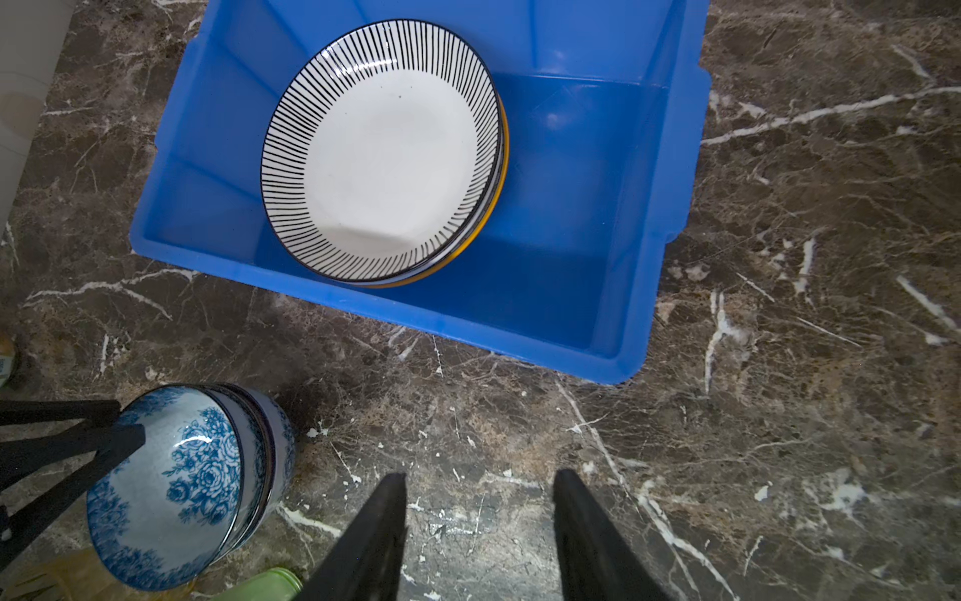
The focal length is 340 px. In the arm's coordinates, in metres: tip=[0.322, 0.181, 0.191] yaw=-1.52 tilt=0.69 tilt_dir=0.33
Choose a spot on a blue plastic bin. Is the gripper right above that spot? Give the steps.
Blue plastic bin: at (548, 293)
Spot straight below the gripper: (528, 408)
Gap right in the image ~ 0.020 m
Gap up in the image ~ 0.085 m
Image right, in the arm's axes = (cos(yaw), sin(yaw)) = (cos(-1.52), sin(-1.52)) = (0.051, -0.999)
Image up, in the arm's axes = (-sin(yaw), cos(yaw)) = (0.999, 0.051)
Move = gap right * image right + gap up * image up = 0.020 * (0.051, -0.999) + 0.085 * (0.999, 0.051) = (0.086, -0.016) m
Target = tip + move = (0.322, 0.181) + (0.086, -0.016) = (0.408, 0.165) m
Length of the move = sqrt(0.086**2 + (-0.016)**2) = 0.087 m
Lined up (within 0.02 m)? 0.087 >= 0.02, so no
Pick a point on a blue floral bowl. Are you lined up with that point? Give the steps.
Blue floral bowl: at (161, 508)
Spot straight below the gripper: (528, 408)
Gap right in the image ~ -0.272 m
Gap up in the image ~ -0.064 m
Image right, in the arm's axes = (cos(yaw), sin(yaw)) = (cos(-1.52), sin(-1.52)) = (0.051, -0.999)
Image up, in the arm's axes = (-sin(yaw), cos(yaw)) = (0.999, 0.051)
Move = gap right * image right + gap up * image up = -0.272 * (0.051, -0.999) + (-0.064) * (0.999, 0.051) = (-0.078, 0.268) m
Target = tip + move = (0.322, 0.181) + (-0.078, 0.268) = (0.244, 0.449) m
Length of the move = sqrt((-0.078)**2 + 0.268**2) = 0.279 m
Lined up (within 0.02 m)? 0.279 >= 0.02, so no
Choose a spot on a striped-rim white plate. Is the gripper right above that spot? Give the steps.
Striped-rim white plate: at (385, 148)
Spot straight below the gripper: (528, 408)
Gap right in the image ~ -0.114 m
Gap up in the image ~ 0.208 m
Image right, in the arm's axes = (cos(yaw), sin(yaw)) = (cos(-1.52), sin(-1.52)) = (0.051, -0.999)
Image up, in the arm's axes = (-sin(yaw), cos(yaw)) = (0.999, 0.051)
Move = gap right * image right + gap up * image up = -0.114 * (0.051, -0.999) + 0.208 * (0.999, 0.051) = (0.202, 0.124) m
Target = tip + move = (0.322, 0.181) + (0.202, 0.124) = (0.524, 0.305) m
Length of the move = sqrt(0.202**2 + 0.124**2) = 0.237 m
Lined up (within 0.02 m)? 0.237 >= 0.02, so no
